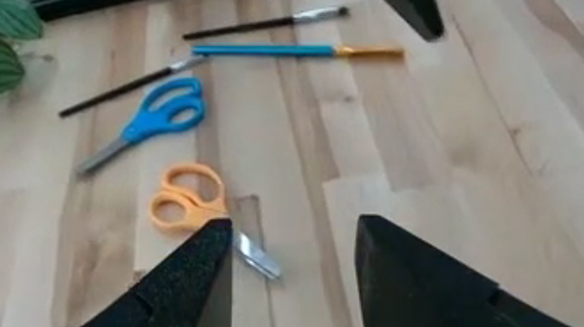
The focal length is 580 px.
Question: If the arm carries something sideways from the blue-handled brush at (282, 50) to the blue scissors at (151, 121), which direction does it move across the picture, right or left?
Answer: left

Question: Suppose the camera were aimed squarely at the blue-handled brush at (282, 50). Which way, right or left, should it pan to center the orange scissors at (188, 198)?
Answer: left

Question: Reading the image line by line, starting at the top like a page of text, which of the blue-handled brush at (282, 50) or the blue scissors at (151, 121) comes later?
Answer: the blue scissors

